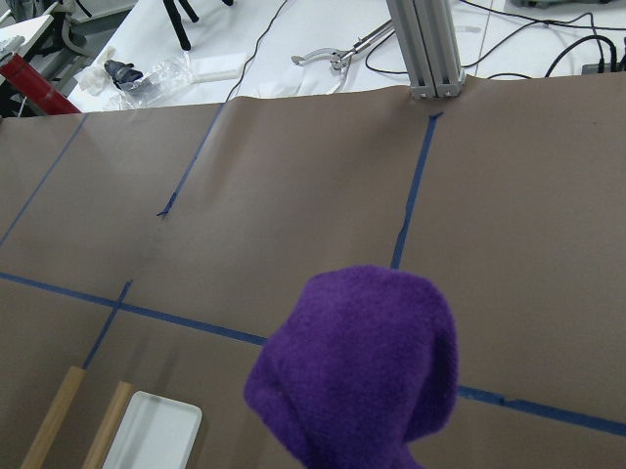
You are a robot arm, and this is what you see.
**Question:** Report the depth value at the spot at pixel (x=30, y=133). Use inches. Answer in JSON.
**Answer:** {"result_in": 43.4}

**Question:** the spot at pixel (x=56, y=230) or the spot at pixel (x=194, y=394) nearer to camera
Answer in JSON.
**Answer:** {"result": "spot at pixel (x=194, y=394)"}

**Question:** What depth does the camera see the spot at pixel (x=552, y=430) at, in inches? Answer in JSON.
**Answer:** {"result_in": 14.9}

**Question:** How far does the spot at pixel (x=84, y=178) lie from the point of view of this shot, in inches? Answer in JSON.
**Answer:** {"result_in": 35.0}

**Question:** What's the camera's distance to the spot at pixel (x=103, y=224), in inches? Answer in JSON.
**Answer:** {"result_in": 30.9}

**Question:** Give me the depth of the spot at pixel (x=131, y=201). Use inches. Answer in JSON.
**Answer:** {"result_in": 30.9}

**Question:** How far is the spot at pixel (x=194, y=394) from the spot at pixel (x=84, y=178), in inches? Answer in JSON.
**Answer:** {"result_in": 21.9}

